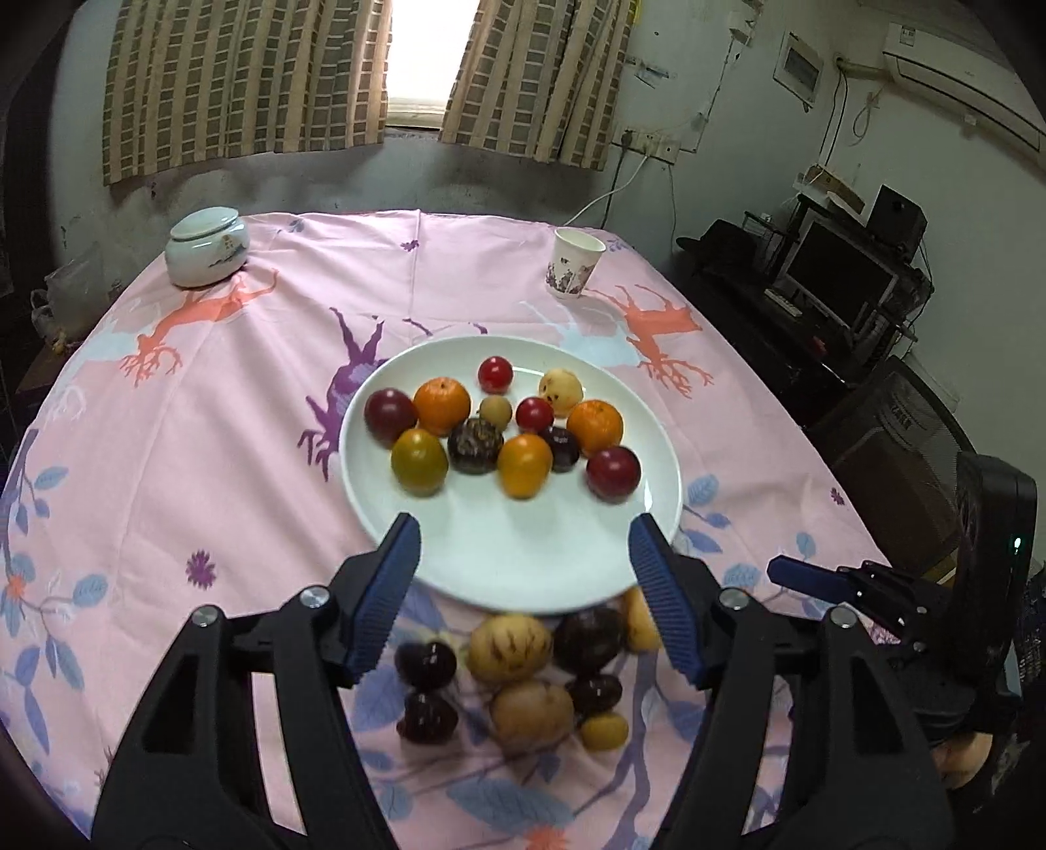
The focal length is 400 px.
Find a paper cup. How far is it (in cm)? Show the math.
Location: (575, 252)
Edge pixels: (550, 259), (594, 268)
Size in the image = √((594 - 550)² + (268 - 259)²) = 45 px
Real size ≈ 5.9 cm
Depth = focal length · real size / size in the image = 400 · 5.9 / 45 = 52.4 cm
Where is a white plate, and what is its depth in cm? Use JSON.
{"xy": [550, 553], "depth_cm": 25.8}
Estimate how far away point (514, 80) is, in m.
0.73
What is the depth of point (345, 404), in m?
0.32
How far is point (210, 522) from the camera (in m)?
0.21
